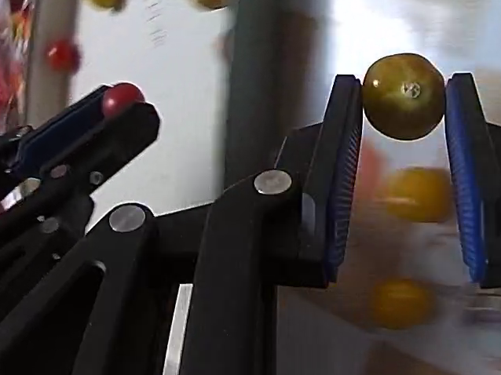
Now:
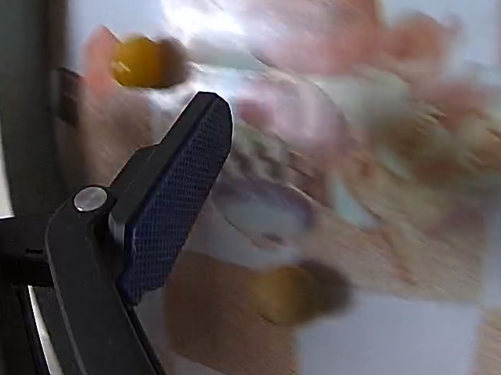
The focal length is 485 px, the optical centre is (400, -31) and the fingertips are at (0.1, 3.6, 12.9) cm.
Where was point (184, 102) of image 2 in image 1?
[460, 237]
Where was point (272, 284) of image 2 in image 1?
out of view
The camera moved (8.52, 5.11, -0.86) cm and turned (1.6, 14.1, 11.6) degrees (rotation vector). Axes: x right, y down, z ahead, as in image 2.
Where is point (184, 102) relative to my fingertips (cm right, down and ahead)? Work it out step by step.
In image 1: (460, 237)
Lens distortion: too large to triangulate
Depth ≈ 17.0 cm
Right of the camera ≈ -8.4 cm
Down from the camera ≈ 5.2 cm
From the fingertips = (right, down, depth) - fingertips = (-8.4, 5.2, 17.0) - (0.1, 3.6, 12.9) = (-8.5, 1.6, 4.1) cm
Would closing now pinch that exact spot? no
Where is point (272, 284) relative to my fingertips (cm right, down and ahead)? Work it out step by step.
In image 1: out of view, so can't triangulate
Depth ≈ 12.9 cm
Right of the camera ≈ -4.2 cm
Down from the camera ≈ 10.2 cm
From the fingertips = (right, down, depth) - fingertips = (-4.2, 10.2, 12.9) - (0.1, 3.6, 12.9) = (-4.3, 6.6, 0.0) cm
Would closing now pinch that exact spot? no
